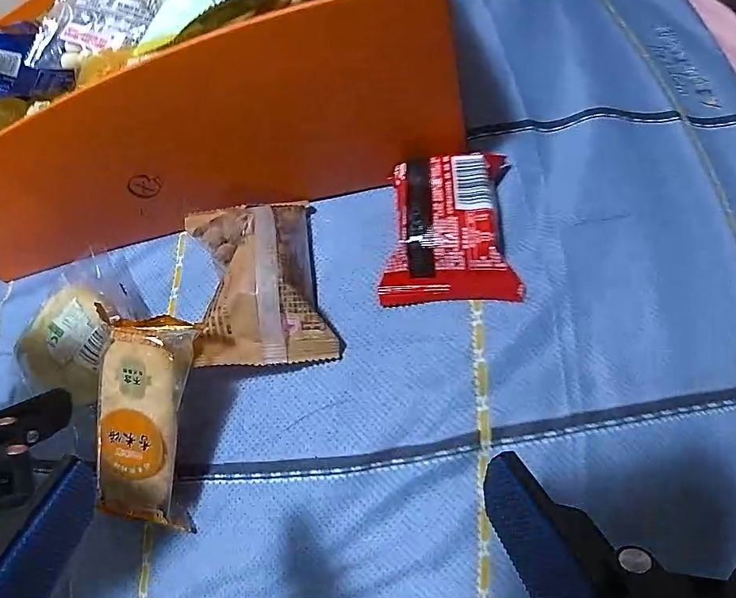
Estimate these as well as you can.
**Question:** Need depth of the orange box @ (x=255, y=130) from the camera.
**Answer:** ~0.206 m

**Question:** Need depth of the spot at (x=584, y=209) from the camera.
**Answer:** ~0.227 m

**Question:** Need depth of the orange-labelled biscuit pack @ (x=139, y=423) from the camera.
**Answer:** ~0.181 m

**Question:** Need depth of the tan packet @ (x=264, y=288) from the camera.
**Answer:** ~0.205 m

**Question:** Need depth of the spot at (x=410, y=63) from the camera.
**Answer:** ~0.183 m

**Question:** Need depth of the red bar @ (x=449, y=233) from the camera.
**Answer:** ~0.209 m

